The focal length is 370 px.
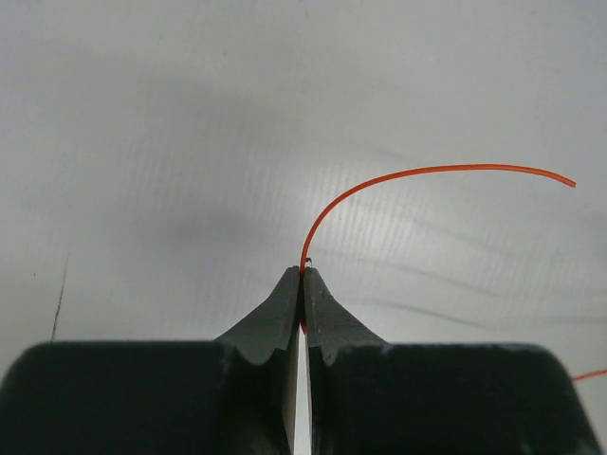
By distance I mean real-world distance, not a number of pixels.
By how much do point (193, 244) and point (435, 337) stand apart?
157mm

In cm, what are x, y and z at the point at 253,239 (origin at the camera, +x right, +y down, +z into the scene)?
(-3.0, 0.3, 21.2)

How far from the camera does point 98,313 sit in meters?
0.21

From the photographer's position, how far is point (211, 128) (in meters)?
0.20

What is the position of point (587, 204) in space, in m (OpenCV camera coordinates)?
(0.174, -0.018, 0.227)

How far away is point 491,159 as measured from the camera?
21.8cm

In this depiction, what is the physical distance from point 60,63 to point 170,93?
0.06m

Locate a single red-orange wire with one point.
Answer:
[416, 172]

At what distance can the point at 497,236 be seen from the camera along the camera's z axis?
0.23m

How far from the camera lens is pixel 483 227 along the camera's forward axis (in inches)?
8.79

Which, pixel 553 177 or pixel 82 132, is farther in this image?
pixel 553 177

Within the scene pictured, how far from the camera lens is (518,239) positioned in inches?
8.91

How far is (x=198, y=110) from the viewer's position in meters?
0.20

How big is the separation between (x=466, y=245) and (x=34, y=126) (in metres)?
0.25

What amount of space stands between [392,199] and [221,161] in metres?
0.10

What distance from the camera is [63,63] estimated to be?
0.19 m

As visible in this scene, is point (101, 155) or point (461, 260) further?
point (461, 260)
